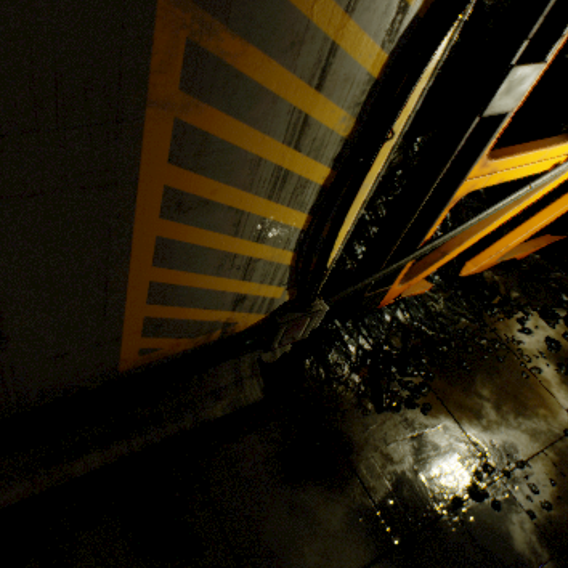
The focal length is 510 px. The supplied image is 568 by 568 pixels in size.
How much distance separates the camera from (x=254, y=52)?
257cm

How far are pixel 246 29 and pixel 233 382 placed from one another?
4.14 metres

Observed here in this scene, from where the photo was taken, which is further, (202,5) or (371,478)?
(371,478)

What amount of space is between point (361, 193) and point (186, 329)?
194cm

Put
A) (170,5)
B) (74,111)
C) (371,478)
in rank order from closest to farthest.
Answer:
(170,5) < (74,111) < (371,478)

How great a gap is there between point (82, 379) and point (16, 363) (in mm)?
764

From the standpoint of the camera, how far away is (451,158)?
4.65 meters

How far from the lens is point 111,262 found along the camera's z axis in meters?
3.32

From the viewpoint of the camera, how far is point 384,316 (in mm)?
6975

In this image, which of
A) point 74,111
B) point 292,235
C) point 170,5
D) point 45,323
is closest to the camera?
point 170,5

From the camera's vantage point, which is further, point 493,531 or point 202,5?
point 493,531

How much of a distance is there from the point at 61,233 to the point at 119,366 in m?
1.94

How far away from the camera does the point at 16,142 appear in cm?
223

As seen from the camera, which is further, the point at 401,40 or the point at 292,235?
the point at 292,235

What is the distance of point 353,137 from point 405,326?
3.96 metres

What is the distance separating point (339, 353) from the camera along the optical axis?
6.38 m

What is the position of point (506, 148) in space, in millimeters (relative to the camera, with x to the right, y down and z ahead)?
(2265, -1433, 5506)

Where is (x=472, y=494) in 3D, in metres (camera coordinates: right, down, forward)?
(1.89, 2.12, 6.00)

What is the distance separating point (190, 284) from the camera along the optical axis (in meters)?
4.06

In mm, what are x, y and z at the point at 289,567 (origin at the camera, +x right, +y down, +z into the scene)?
(4, 2484, 5056)

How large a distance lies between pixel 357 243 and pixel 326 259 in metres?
2.29

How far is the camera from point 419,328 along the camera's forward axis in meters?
7.18

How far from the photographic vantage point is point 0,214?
8.24 ft
